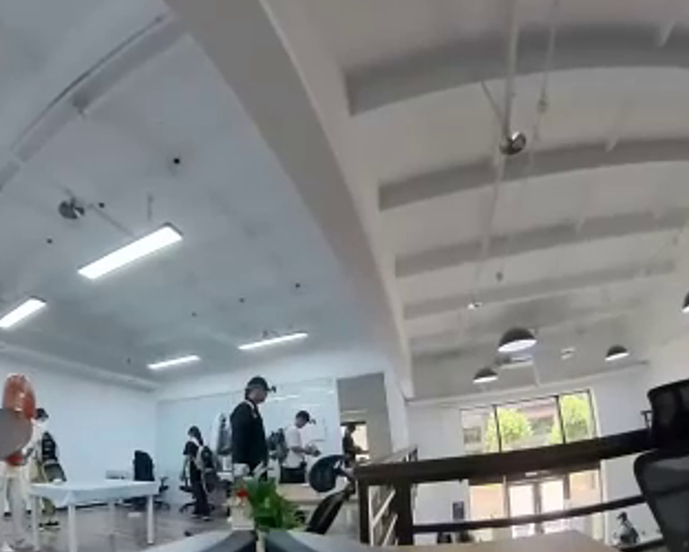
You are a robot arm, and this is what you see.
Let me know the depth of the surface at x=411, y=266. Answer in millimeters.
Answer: 5146 mm
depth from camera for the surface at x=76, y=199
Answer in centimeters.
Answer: 199.5 cm
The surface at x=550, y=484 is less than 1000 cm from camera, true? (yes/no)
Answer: yes
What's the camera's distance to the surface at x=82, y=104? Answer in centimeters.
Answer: 193.7 cm
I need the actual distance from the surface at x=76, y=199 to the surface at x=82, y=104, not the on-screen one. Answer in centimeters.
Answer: 71.2 cm
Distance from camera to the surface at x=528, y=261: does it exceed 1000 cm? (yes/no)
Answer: no
